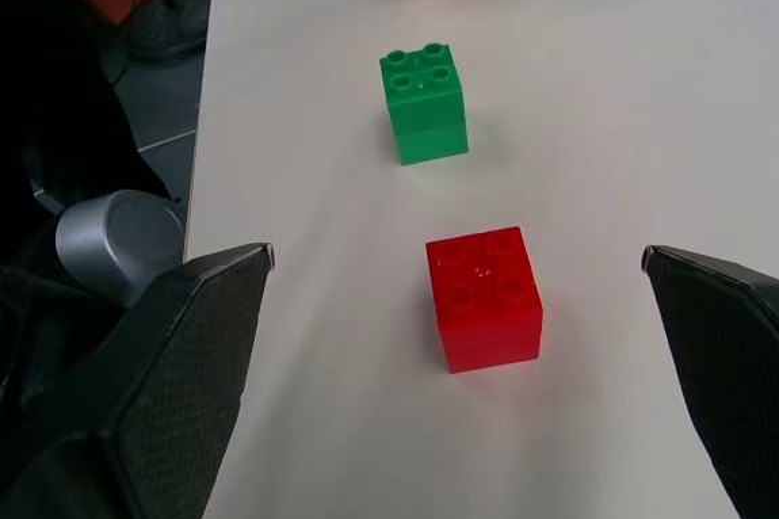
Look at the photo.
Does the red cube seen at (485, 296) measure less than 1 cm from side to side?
no
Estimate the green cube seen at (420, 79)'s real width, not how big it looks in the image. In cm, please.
2.9
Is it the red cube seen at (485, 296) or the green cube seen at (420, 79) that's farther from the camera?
green cube
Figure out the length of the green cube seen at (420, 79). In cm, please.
4.4
